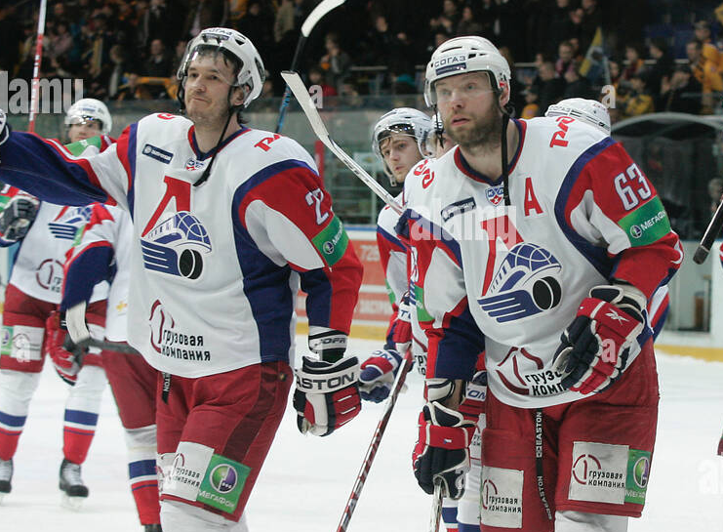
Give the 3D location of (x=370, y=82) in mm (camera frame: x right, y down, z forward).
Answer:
(83, -1692, 13548)

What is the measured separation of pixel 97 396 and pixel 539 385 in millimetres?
3279

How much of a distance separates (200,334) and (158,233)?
9.6 inches

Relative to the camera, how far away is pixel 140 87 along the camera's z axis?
15144 millimetres

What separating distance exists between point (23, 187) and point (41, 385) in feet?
20.9

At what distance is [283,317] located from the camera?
3.35 meters

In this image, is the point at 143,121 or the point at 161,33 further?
the point at 161,33

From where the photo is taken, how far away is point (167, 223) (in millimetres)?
3284

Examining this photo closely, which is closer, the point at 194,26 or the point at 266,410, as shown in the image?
the point at 266,410

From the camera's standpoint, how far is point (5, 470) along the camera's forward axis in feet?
19.7

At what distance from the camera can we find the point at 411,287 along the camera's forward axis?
368 cm

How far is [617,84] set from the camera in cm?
1158

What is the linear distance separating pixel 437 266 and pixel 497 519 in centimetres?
54

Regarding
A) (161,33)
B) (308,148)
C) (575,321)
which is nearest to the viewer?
(575,321)

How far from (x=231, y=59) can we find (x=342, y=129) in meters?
7.86

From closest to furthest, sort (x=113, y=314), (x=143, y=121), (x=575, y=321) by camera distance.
1. (x=575, y=321)
2. (x=143, y=121)
3. (x=113, y=314)

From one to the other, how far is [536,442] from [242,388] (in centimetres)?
68

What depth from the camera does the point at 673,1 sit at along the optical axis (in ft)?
43.1

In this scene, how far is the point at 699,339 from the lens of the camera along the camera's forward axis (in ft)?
34.7

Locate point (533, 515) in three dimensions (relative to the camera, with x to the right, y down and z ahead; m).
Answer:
(0.35, 0.50, 2.93)

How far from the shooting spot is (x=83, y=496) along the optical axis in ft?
19.1

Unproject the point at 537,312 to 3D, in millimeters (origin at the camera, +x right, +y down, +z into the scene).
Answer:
(360, 96, 2986)

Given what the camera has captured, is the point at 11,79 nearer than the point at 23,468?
No
